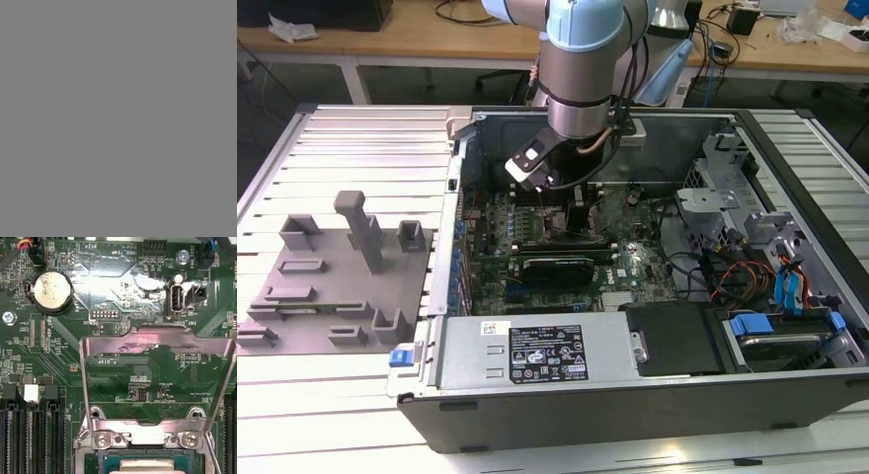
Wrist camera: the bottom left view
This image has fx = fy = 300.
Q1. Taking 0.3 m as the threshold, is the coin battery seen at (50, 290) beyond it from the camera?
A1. no

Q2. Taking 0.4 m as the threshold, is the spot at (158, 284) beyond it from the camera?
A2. no

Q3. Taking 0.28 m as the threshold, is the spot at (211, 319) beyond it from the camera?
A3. no

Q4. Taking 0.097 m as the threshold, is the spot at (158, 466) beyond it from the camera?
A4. yes

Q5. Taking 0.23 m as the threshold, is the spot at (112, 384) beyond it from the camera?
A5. no

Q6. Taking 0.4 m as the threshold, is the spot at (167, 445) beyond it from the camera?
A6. no

